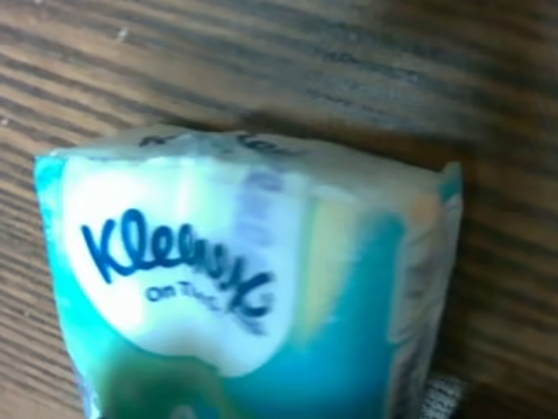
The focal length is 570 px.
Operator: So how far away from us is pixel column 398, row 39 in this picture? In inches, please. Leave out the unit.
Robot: 3.0
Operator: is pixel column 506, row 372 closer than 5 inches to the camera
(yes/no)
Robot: Yes
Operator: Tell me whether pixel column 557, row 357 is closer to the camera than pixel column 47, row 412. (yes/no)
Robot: Yes
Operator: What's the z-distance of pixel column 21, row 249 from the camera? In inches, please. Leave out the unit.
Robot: 4.3
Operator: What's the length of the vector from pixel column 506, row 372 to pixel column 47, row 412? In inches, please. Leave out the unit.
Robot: 3.7
